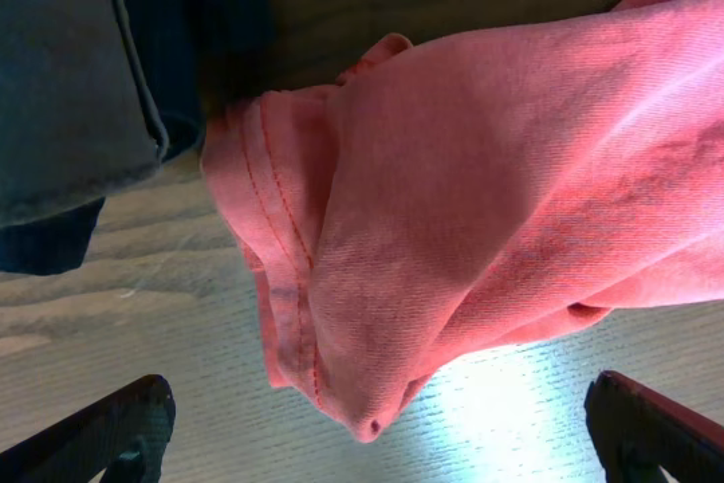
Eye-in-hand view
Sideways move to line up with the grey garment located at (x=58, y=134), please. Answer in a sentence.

That's 1.6 inches to the left.

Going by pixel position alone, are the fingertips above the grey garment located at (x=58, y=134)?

No.

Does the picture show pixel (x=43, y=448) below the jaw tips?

Yes.

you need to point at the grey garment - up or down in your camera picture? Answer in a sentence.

Camera frame says up.

